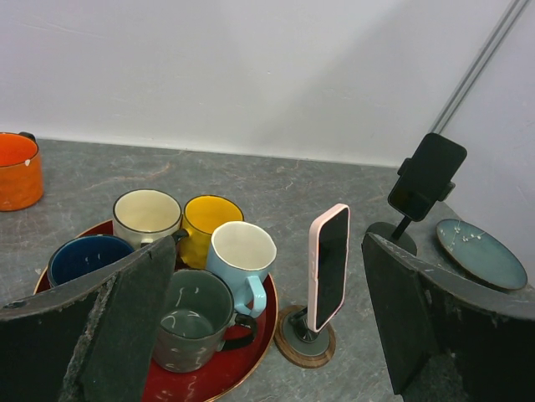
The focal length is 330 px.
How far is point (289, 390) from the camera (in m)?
0.400
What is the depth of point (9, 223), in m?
0.465
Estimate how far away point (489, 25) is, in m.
0.841
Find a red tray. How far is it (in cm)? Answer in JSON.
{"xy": [229, 368], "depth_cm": 39.1}
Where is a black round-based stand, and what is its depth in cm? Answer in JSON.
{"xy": [394, 234], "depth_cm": 68.4}
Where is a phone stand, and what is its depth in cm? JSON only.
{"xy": [309, 349], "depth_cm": 44.0}
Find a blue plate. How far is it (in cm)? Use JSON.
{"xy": [471, 246], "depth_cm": 77.7}
